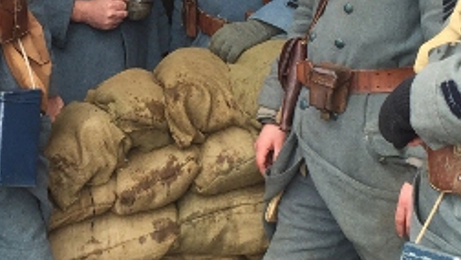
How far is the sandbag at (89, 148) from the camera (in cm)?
388.1
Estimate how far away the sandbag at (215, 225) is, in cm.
400.8
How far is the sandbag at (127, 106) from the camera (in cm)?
395.9
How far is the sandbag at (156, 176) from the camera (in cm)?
394.3
